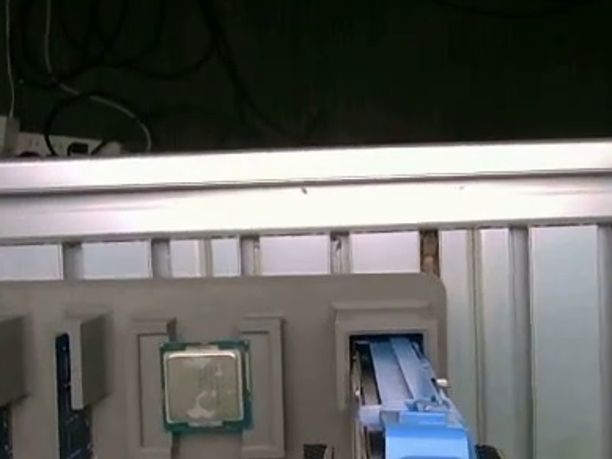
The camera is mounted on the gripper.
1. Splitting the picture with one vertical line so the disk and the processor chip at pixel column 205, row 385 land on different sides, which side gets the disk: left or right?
right
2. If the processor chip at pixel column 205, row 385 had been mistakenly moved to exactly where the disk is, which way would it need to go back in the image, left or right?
left
